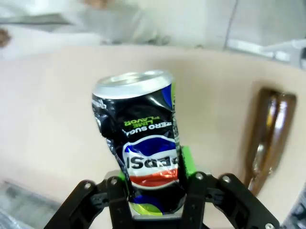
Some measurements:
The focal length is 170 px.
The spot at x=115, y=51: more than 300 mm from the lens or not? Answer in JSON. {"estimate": false}
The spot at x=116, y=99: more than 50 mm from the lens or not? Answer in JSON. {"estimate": true}
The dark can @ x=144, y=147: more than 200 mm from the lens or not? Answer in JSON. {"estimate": false}
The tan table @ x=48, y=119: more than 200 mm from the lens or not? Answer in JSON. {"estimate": true}
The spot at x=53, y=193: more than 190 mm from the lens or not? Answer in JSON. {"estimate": true}
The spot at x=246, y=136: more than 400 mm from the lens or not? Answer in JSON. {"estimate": false}
